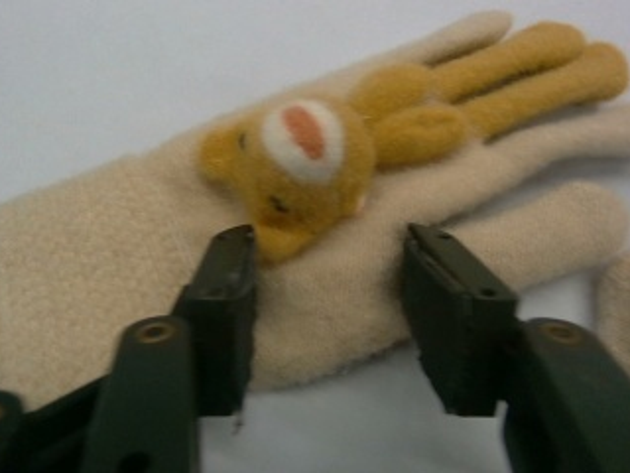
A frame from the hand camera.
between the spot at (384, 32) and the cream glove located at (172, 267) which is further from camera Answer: the spot at (384, 32)
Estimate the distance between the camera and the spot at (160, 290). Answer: approximately 95 millimetres
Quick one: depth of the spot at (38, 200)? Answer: approximately 110 millimetres
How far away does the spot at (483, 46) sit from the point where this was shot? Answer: approximately 146 millimetres
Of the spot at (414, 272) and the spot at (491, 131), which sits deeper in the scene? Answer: the spot at (491, 131)
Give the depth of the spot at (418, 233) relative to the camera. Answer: approximately 90 millimetres
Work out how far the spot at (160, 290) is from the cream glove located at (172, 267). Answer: approximately 6 millimetres
